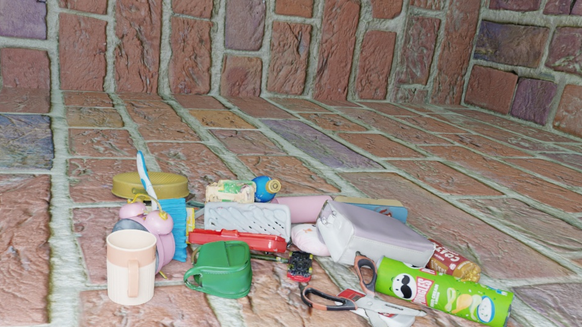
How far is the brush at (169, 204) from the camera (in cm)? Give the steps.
Edge pixels: (138, 151), (185, 260)
Real span across the view ≈ 25.2 cm
Apparent span = √((185 - 138)² + (260 - 151)²) = 119 px
Focal length ≈ 560 px
Depth = focal length × real span / apparent span = 560 × 25.2 / 119 = 118.6 cm
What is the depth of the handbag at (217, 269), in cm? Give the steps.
Edge pixels: (183, 276), (252, 276)
Real span across the view ≈ 12.6 cm
Apparent span = 252 - 183 = 69 px
Depth = focal length × real span / apparent span = 560 × 12.6 / 69 = 102.3 cm
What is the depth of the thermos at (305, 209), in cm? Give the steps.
Edge pixels: (271, 202), (332, 199)
Real span across the view ≈ 15.0 cm
Apparent span = √((332 - 271)² + (202 - 199)²) = 61 px
Depth = focal length × real span / apparent span = 560 × 15.0 / 61 = 137.7 cm
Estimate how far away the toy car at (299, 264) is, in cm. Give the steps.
Edge pixels: (299, 250), (299, 282)
Real span across the view ≈ 6.2 cm
Apparent span = 282 - 250 = 32 px
Depth = focal length × real span / apparent span = 560 × 6.2 / 32 = 108.5 cm
